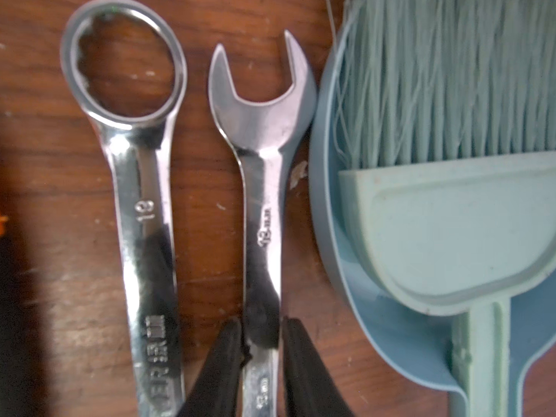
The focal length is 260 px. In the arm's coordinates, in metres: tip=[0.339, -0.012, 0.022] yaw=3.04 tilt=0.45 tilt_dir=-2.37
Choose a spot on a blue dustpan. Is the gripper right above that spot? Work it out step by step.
Blue dustpan: pixel (323, 204)
Where the gripper would land: (246, 335)
Error right in the image ≈ 0.022 m
Error up in the image ≈ 0.048 m
Image right, in the arm's axes = (cos(yaw), sin(yaw)) = (cos(3.04), sin(3.04)) = (-0.995, 0.101)
Image up, in the arm's axes = (-sin(yaw), cos(yaw)) = (-0.101, -0.995)
Move = error right × image right + error up × image up = 0.022 × (-0.995, 0.101) + 0.048 × (-0.101, -0.995) = (-0.027, -0.046) m
Goal = tip + move = (0.339, -0.012) + (-0.027, -0.046) = (0.312, -0.058) m
Length of the move = √((-0.027)² + (-0.046)²) = 0.053 m
Lined up (within 0.02 m)? 0.053 ≥ 0.02, so no
